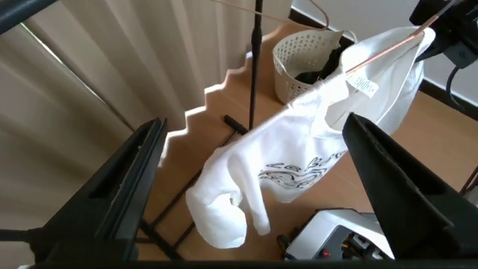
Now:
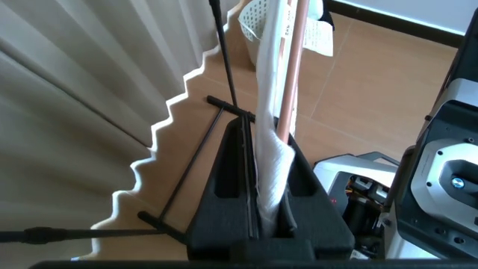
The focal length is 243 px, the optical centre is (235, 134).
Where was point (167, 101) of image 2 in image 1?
[186, 112]
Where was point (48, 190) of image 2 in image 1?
[54, 179]
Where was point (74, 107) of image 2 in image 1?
[99, 107]
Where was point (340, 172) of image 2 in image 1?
[339, 226]
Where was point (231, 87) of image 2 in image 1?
[251, 112]
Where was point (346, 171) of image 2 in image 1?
[345, 226]
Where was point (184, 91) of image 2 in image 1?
[204, 104]
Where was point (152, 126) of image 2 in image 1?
[168, 133]
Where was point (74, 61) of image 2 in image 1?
[110, 66]
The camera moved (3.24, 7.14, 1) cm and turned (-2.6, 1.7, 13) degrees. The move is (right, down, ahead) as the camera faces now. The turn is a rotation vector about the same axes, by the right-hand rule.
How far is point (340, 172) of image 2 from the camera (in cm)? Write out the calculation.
In image 1: (339, 226)
Lens distortion: small
Corrected for the turn = (339, 226) rotated by (2.6, -1.7, -13) degrees = (346, 188)
Parallax in y = 188 - 172 = 16 px
Pixels from centre = 188 - 134 = 54 px
Depth = (focal length * move down - pixels from centre * move ahead) / parallax = (243 * 7.14 - 54 * 1) / 16 = (1735.02 - 54) / 16 = 1681.02 / 16 = 105.1 cm
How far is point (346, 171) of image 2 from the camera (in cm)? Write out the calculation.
In image 1: (345, 226)
Lens distortion: small
Corrected for the turn = (345, 226) rotated by (2.6, -1.7, -13) degrees = (351, 187)
Parallax in y = 187 - 171 = 16 px
Pixels from centre = 187 - 134 = 53 px
Depth = (focal length * move down - pixels from centre * move ahead) / parallax = (243 * 7.14 - 53 * 1) / 16 = (1735.02 - 53) / 16 = 1682.02 / 16 = 105.1 cm
